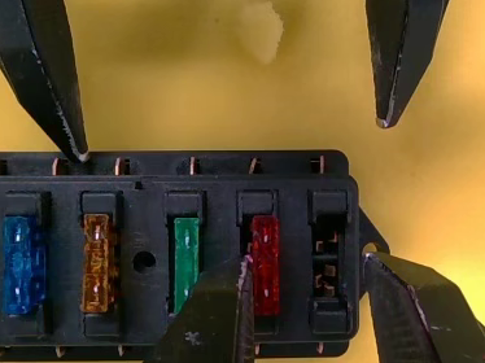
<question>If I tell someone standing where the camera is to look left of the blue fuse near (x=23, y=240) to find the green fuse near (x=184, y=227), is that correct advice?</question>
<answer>no</answer>
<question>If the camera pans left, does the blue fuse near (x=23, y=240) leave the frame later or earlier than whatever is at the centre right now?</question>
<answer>later</answer>
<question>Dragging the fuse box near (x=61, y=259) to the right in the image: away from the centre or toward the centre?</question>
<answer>toward the centre</answer>
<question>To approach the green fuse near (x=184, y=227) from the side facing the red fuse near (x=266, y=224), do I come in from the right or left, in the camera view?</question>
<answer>right</answer>
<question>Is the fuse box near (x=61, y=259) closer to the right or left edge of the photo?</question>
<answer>left</answer>
